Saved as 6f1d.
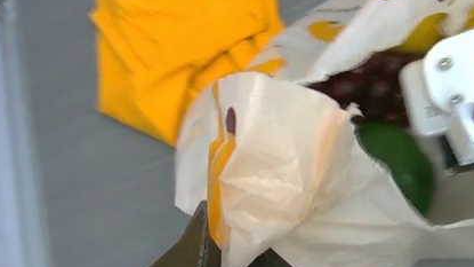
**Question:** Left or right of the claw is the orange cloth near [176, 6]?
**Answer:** Left

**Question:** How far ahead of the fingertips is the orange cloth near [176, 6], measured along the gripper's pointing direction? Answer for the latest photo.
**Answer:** About 40.8 centimeters

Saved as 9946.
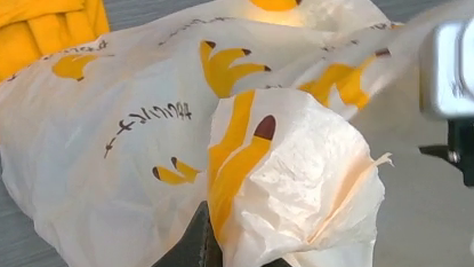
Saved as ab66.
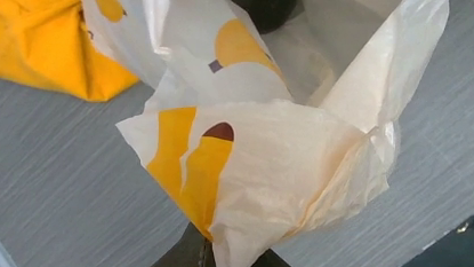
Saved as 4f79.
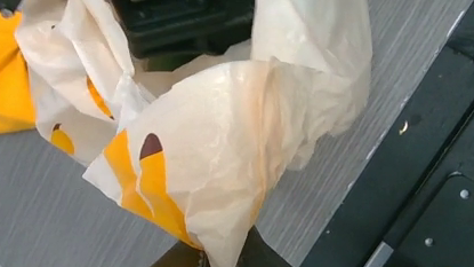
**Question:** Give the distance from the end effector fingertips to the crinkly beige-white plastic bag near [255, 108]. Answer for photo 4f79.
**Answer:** About 5.4 centimeters

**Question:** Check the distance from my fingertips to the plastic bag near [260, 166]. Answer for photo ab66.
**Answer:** About 4.9 centimeters

